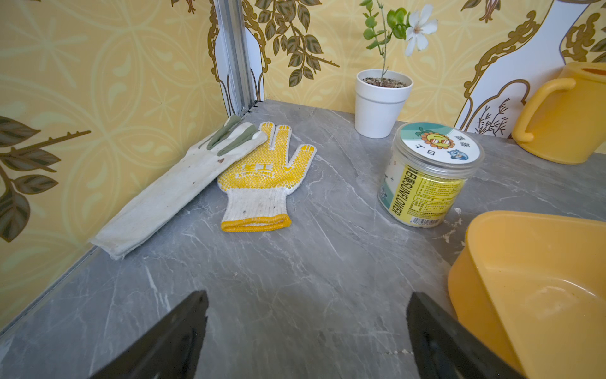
How should I move — left/right, up/down — so the gripper aims at the small jar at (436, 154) in centimeters?

12.1 right, 2.3 up

How far ahead of the fingertips, along the gripper's axis, is the small jar in centimeters? Just the number.

12.2

